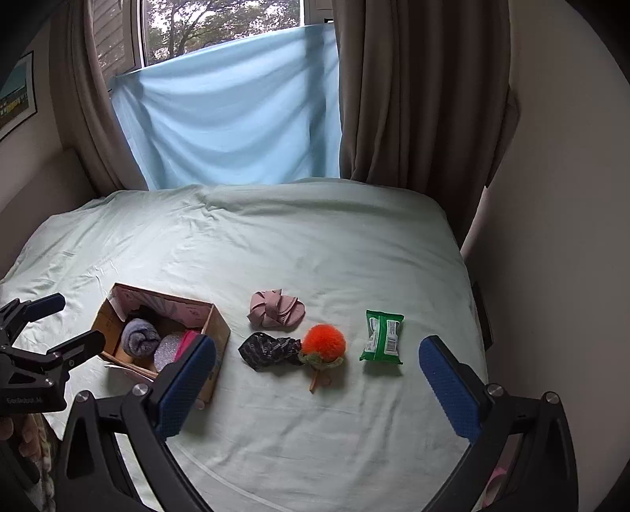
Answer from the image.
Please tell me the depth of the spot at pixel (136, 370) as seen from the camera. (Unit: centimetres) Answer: 29.8
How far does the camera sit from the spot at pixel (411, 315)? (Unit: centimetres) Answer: 45.5
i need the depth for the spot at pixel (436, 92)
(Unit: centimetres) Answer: 51.4
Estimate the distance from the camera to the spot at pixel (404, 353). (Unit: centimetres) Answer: 40.4
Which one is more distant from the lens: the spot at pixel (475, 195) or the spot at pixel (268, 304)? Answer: spot at pixel (475, 195)
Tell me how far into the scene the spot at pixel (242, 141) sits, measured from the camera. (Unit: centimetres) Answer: 92.3
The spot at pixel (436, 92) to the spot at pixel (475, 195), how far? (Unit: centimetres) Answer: 36.7
